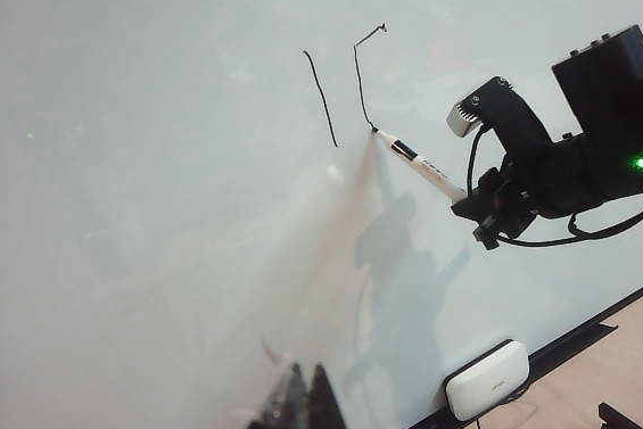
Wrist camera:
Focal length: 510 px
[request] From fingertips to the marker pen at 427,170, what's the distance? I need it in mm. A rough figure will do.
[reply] 444 millimetres
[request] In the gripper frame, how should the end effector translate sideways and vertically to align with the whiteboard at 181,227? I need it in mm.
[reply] left 159 millimetres and down 201 millimetres
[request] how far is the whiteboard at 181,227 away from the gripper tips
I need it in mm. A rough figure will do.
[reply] 426 millimetres
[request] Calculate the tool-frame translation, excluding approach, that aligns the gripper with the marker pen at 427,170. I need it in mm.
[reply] right 80 millimetres and down 171 millimetres
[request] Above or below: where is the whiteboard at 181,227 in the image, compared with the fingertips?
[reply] above
